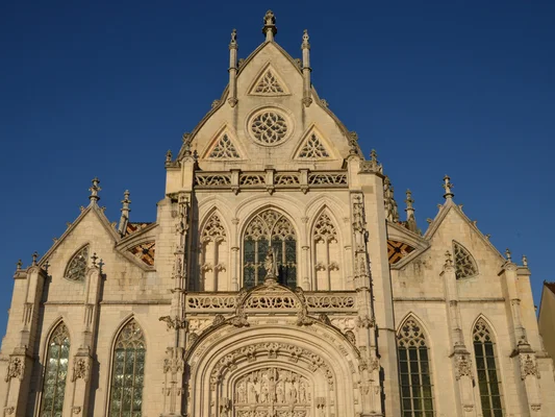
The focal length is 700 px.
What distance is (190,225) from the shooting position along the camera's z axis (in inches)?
965

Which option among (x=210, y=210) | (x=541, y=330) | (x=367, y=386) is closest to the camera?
(x=367, y=386)

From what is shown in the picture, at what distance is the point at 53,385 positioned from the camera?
22.7 meters

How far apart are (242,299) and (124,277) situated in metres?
4.43

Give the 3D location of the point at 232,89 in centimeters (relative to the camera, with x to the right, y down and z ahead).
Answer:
(-178, -474, 2782)

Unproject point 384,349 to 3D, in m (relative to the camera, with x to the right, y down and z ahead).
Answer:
(3.47, 4.56, 22.67)

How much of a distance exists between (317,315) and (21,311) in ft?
32.3

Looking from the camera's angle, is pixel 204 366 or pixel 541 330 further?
pixel 541 330

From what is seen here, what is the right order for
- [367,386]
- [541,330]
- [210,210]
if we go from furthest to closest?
1. [541,330]
2. [210,210]
3. [367,386]

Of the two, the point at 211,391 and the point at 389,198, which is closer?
the point at 211,391

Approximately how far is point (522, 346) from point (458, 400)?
8.97 feet

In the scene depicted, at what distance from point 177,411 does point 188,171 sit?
28.4 ft

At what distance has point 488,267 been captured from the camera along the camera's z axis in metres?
24.9

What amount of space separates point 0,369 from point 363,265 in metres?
12.2

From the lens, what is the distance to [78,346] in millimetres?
22795

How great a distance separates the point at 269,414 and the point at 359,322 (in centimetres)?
407

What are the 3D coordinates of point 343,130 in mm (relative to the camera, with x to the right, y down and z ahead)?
(2528, -2991, 27019)

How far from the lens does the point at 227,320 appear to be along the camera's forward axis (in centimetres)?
2220

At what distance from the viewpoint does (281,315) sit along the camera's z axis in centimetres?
2250

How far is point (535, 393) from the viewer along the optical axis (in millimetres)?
22105

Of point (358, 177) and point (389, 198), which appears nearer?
point (358, 177)

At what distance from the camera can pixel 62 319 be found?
23.4 m

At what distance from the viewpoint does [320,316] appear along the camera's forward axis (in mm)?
22363
